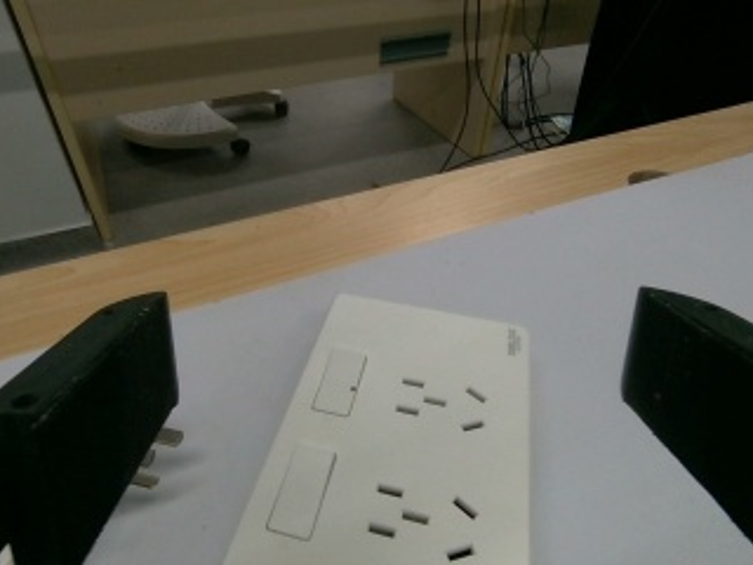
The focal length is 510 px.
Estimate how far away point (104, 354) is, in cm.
7.4
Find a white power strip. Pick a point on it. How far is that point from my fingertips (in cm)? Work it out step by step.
Where the fingertips would meet: at (387, 316), depth: about 11.4 cm
White power strip: at (394, 483), depth: about 16.2 cm
Forward = object depth - fingertip depth = 16.2 - 11.4 = 4.8 cm
Right of the fingertips: about 0.6 cm
Down from the fingertips: about 5.6 cm
Total distance = sqrt(forward^2 + right^2 + down^2) = sqrt(4.8^2 + 0.6^2 + 5.6^2) = 7.4 cm
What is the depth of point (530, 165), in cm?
41.1
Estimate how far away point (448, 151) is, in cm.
170.0
